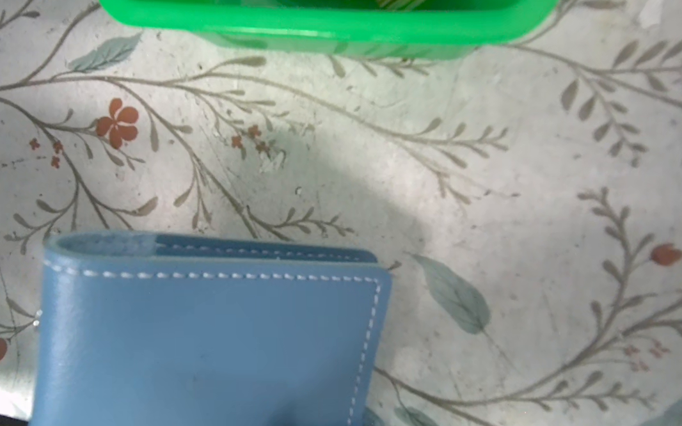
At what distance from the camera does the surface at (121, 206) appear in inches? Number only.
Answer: 5.4
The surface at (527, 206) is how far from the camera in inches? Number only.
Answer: 4.8
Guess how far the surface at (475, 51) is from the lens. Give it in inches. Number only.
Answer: 4.9
